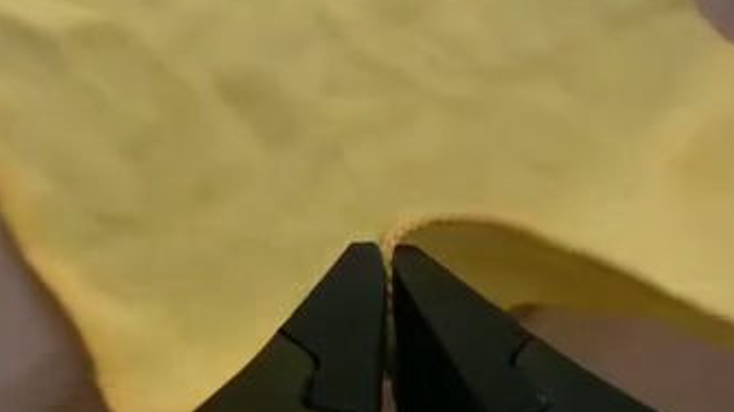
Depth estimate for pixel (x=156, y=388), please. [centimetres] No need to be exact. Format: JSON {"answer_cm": 19}
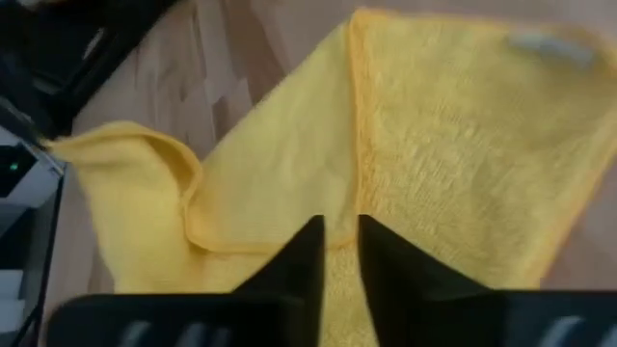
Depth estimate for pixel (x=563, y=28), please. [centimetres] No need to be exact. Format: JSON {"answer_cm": 14}
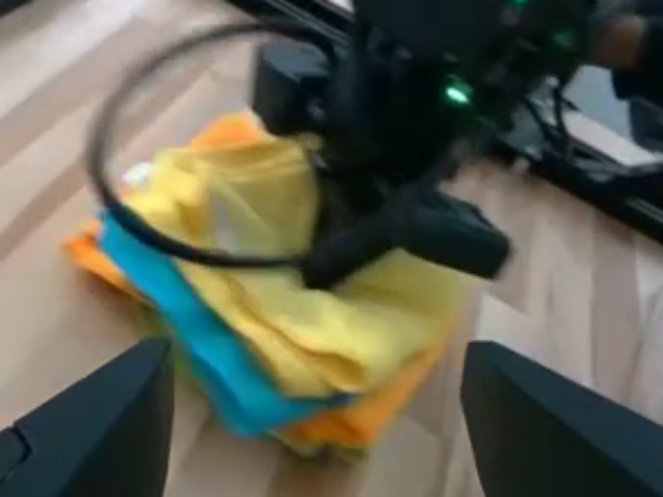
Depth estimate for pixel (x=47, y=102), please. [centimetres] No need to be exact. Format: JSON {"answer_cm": 47}
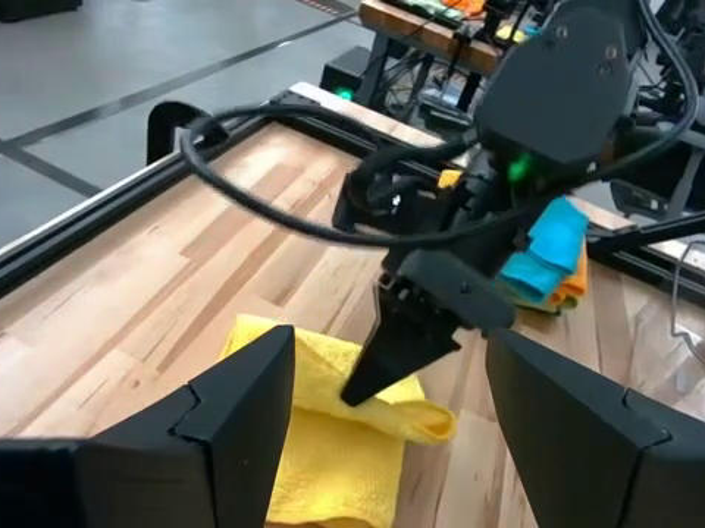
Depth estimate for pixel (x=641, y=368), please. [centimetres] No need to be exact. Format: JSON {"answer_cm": 51}
